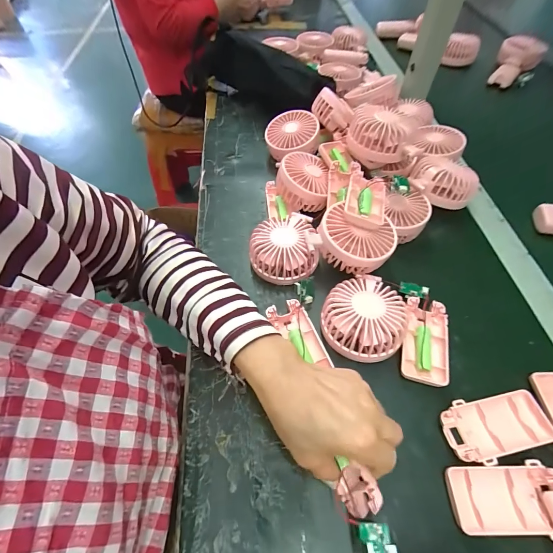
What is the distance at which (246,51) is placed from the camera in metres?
0.53

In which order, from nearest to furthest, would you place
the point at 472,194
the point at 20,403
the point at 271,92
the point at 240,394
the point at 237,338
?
the point at 20,403, the point at 237,338, the point at 240,394, the point at 472,194, the point at 271,92

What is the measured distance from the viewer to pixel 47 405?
0.16 m

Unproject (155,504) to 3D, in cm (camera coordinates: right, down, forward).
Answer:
(-8.4, 15.9, 21.3)

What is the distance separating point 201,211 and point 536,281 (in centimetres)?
46.0

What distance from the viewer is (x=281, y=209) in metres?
0.45

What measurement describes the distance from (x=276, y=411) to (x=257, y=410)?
94 millimetres

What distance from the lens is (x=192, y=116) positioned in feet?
2.98

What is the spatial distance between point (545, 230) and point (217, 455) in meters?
0.52

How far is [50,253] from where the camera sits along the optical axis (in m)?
0.18

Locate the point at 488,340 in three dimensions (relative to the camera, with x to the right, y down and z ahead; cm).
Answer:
(23.4, 7.1, 33.7)

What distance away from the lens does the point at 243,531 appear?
0.25 m

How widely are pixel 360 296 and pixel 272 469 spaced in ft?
0.60

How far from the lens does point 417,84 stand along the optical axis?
603 mm

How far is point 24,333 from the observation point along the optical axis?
0.516 ft

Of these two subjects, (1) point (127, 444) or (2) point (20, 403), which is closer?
(2) point (20, 403)

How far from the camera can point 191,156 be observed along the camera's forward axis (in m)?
1.33

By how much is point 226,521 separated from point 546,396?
0.32 m

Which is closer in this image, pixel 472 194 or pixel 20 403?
pixel 20 403

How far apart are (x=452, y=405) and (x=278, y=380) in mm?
183

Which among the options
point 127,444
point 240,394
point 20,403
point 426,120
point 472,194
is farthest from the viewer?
point 426,120

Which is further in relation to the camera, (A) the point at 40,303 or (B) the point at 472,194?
(B) the point at 472,194

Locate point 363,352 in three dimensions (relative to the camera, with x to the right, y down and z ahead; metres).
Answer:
(0.087, 0.076, 0.304)
